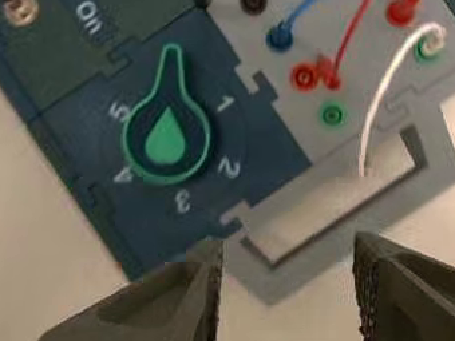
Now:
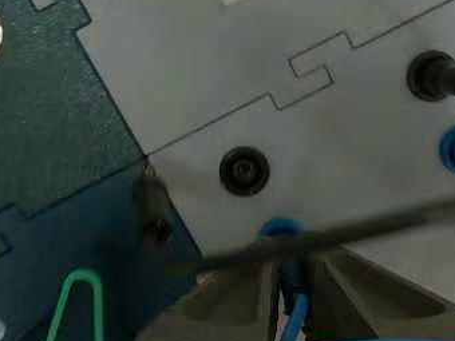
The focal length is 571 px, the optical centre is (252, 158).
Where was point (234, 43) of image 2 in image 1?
out of view
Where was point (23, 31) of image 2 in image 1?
out of view
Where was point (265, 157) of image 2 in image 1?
out of view
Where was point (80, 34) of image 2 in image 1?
out of view
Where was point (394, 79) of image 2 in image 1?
out of view
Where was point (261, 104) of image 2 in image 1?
out of view
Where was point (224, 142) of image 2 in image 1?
out of view
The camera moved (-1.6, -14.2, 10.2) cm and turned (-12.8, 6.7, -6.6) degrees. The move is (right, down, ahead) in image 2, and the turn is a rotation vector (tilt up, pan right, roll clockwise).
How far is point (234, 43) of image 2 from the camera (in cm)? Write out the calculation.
In image 1: out of view, so can't triangulate
Estimated depth ≈ 14.7 cm
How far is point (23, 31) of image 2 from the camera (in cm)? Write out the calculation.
In image 1: out of view, so can't triangulate
Estimated depth ≈ 14.3 cm
